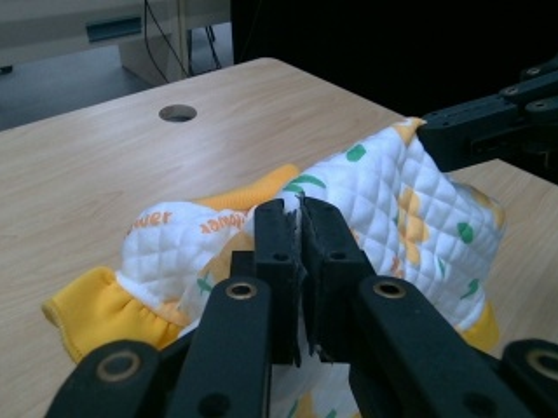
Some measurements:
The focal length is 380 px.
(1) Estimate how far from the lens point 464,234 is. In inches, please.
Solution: 6.8 in
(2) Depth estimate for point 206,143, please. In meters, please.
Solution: 0.445 m
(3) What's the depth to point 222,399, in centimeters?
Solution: 4.9 cm
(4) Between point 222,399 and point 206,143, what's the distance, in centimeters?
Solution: 41.6 cm
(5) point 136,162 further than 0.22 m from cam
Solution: yes
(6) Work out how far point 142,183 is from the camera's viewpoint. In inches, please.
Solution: 14.9 in
